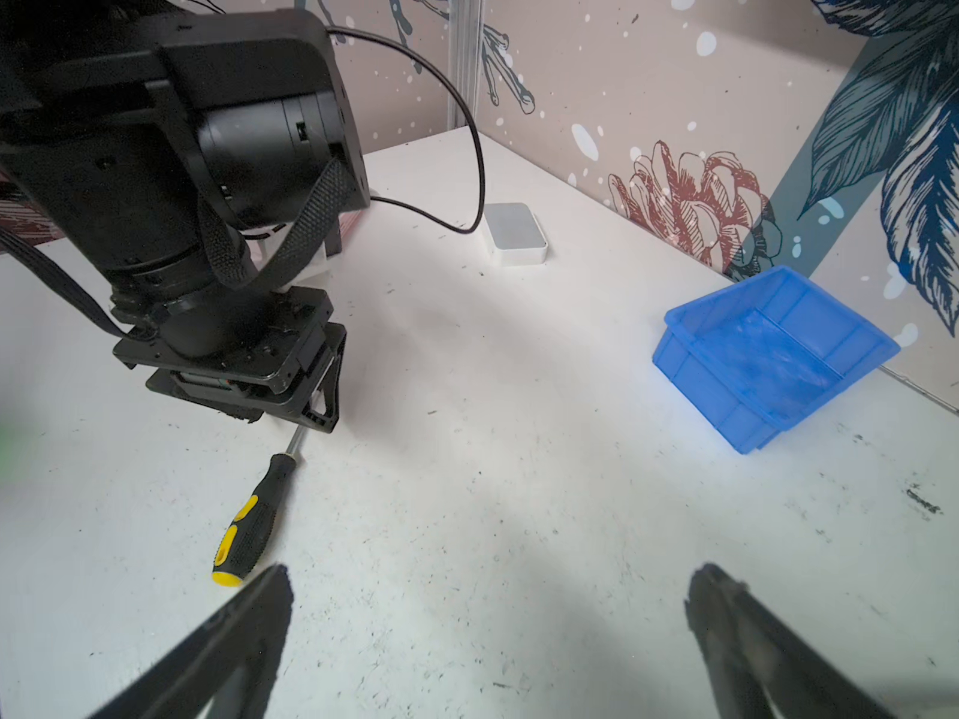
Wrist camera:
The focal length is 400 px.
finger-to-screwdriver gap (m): 0.239
